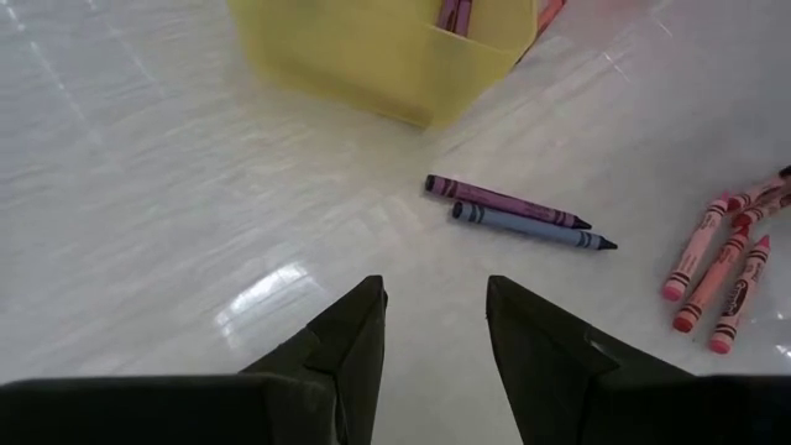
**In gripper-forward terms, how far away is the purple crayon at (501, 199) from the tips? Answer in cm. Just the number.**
9.6

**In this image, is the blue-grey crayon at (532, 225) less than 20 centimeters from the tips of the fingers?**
Yes.

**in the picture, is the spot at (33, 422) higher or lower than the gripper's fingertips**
Lower.

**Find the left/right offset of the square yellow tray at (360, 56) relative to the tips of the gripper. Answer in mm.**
left by 27

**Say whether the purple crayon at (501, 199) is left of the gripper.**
No.

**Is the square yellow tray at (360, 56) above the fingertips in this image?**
Yes.

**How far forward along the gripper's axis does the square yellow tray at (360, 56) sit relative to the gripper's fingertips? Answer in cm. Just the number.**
9.1

